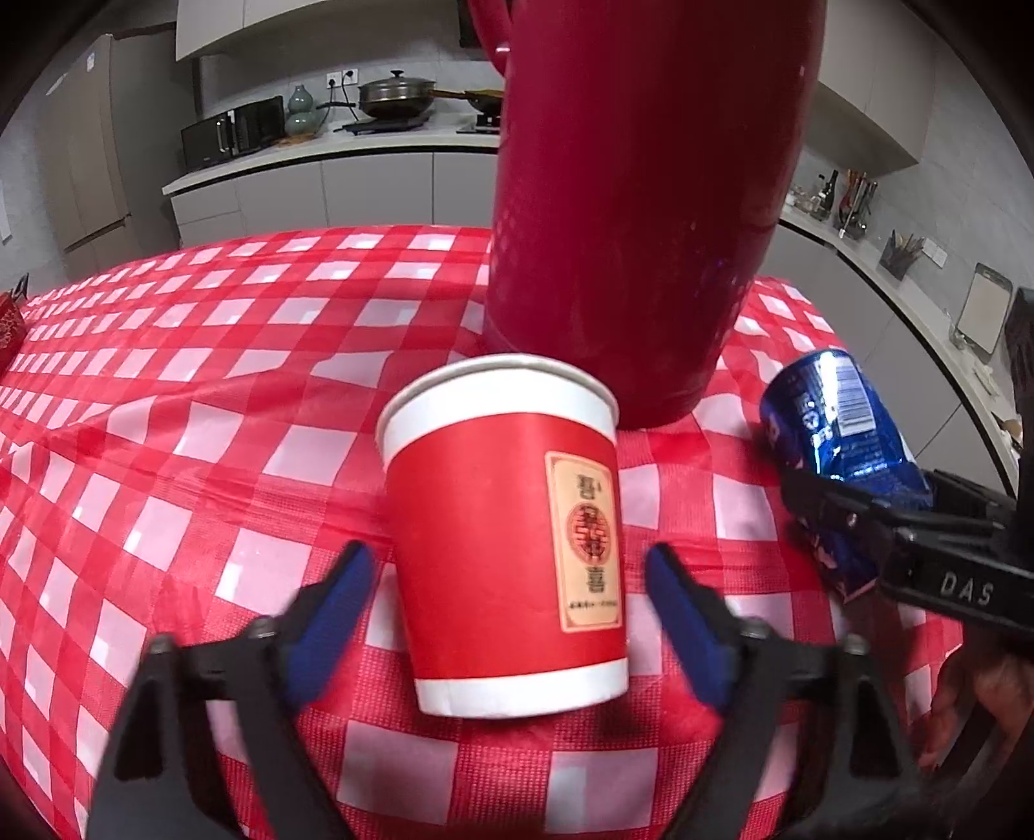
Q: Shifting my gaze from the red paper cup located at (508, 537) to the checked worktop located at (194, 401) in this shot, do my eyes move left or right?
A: left
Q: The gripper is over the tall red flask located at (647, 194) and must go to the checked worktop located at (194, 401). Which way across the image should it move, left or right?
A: left
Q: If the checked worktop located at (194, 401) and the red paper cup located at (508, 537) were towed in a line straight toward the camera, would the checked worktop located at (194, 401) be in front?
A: no
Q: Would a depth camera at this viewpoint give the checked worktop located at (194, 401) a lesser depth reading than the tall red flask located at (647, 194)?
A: no
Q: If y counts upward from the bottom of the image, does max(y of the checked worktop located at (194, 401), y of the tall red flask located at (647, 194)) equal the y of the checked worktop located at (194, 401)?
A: no
